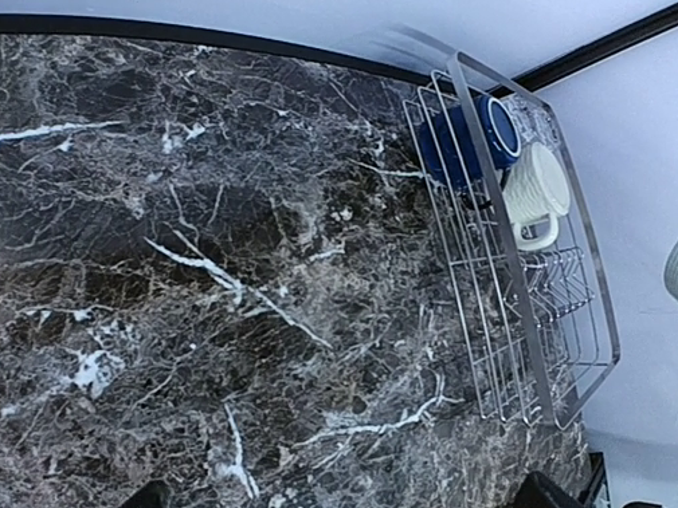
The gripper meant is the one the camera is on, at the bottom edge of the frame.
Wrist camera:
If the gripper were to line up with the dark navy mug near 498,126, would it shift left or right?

The dark navy mug near 498,126? right.

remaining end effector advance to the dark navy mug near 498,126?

About 41.0 cm.

